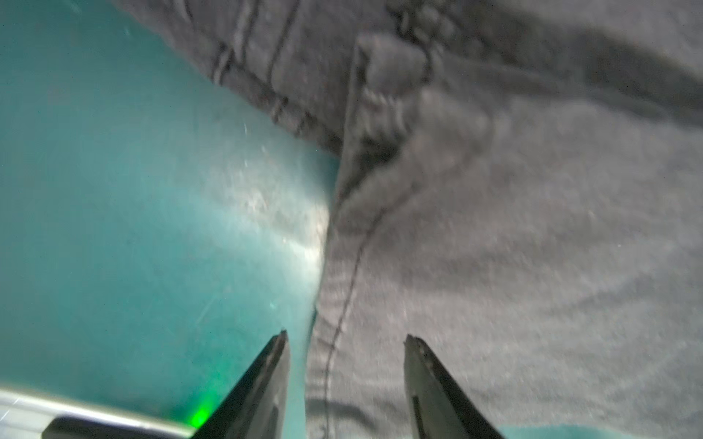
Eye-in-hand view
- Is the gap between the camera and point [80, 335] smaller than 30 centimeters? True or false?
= True
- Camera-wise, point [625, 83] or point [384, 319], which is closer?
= point [625, 83]
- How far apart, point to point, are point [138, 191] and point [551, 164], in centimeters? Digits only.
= 17.3
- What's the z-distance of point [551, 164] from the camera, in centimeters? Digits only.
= 9.3
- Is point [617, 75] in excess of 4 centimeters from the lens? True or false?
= True
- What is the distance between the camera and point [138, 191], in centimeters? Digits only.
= 11.1
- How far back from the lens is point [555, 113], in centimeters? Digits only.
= 8.8
